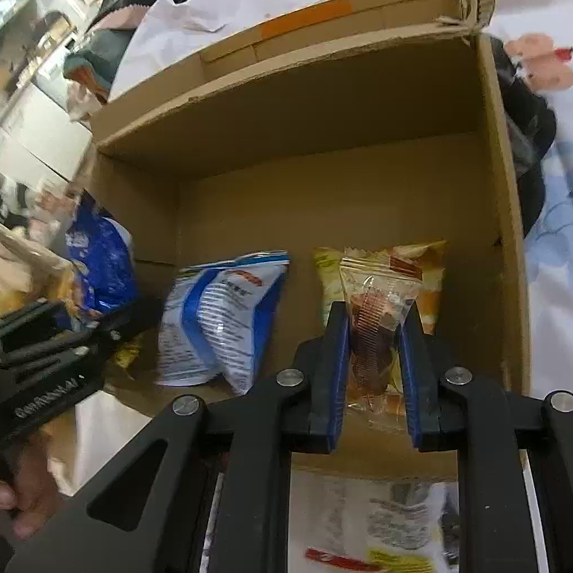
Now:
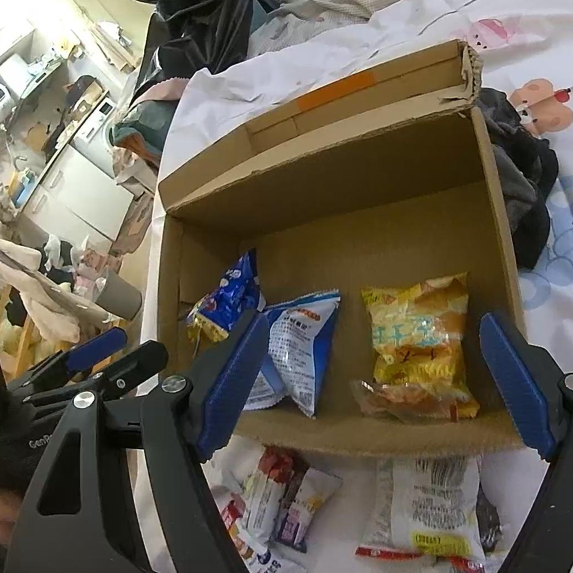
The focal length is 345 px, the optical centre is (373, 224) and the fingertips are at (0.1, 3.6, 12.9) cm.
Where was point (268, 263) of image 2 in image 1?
[209, 212]
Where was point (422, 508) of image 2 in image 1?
[379, 524]
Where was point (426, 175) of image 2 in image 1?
[404, 116]
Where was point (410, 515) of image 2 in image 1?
[365, 529]
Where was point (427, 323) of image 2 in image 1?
[393, 300]
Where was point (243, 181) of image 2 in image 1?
[179, 110]
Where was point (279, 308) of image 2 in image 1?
[216, 268]
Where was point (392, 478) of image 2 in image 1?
[344, 485]
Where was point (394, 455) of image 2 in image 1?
[348, 458]
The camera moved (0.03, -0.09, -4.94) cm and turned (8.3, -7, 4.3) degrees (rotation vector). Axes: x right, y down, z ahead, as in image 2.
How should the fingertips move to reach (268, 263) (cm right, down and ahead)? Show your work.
Match in image 1: (209, 212)
Lens distortion: too large to triangulate
Depth ≈ 33.8 cm
Right of the camera ≈ -10.7 cm
Down from the camera ≈ 4.0 cm
Offset = (right, down, depth) − fingertips = (-10.7, 4.0, 33.8) − (0.1, 3.6, 12.9) = (-10.8, 0.4, 20.9) cm
Would the fingertips close on that exact spot? no
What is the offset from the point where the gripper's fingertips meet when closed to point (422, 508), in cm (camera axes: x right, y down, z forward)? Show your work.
Match in image 1: (379, 524)
Lens distortion: too large to triangulate
Depth ≈ 14.8 cm
Right of the camera ≈ 2.8 cm
Down from the camera ≈ 16.5 cm
Offset = (right, down, depth) − fingertips = (2.8, 16.5, 14.8) − (0.1, 3.6, 12.9) = (2.7, 12.9, 1.9) cm
Would the fingertips close on that exact spot? no
